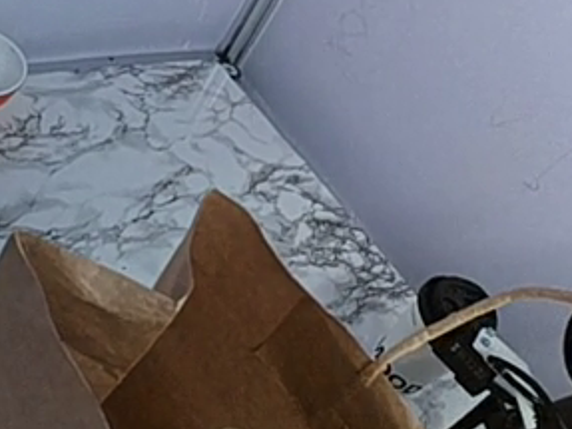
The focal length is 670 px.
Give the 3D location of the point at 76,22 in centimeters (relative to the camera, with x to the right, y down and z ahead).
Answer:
(-24.7, -22.7, 75.1)

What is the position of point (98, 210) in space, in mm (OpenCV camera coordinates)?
(-181, -3, 636)

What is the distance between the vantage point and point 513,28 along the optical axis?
0.727 m

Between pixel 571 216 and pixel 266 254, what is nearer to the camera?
pixel 266 254

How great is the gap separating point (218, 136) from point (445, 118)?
28.1 centimetres

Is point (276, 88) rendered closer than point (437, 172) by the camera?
No

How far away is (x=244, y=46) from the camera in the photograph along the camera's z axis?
982 millimetres

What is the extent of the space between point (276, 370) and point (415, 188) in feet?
2.112

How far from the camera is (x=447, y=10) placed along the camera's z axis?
30.49 inches

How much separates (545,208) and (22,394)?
26.48 inches

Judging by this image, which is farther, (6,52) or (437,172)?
(437,172)

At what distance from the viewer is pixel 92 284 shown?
0.217 metres

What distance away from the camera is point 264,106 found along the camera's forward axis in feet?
3.247

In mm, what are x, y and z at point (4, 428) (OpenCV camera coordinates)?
(-92, 74, 207)

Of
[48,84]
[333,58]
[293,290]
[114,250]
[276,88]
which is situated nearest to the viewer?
[293,290]

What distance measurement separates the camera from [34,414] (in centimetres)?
19.4

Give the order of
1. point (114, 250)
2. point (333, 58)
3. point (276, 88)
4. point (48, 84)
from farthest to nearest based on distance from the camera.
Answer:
point (276, 88) > point (333, 58) > point (48, 84) > point (114, 250)

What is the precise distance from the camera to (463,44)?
2.532 feet

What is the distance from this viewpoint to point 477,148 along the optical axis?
2.591 ft

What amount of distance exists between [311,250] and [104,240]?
0.246m

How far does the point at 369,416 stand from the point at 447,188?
63.0cm

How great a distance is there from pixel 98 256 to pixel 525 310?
50.2 centimetres

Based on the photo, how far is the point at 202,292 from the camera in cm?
24.4
